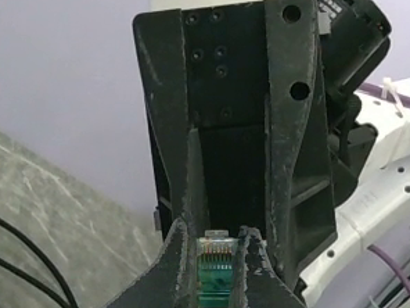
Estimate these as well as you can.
Which is at less depth: pixel (x=29, y=300) or pixel (x=30, y=3)?
Pixel (x=29, y=300) is in front.
Is it the case that pixel (x=283, y=117) is closer to the camera than pixel (x=63, y=204)?
Yes
How far is pixel (x=387, y=212) from me, looking through this camera?
Estimated at 49 cm.
is pixel (x=176, y=106) further away than 10 cm from cam
Yes
I need to know if pixel (x=211, y=70) is closer than 40 cm to the camera.
Yes
Next, the distance between pixel (x=176, y=106) and pixel (x=283, y=117).
Approximately 4 cm.
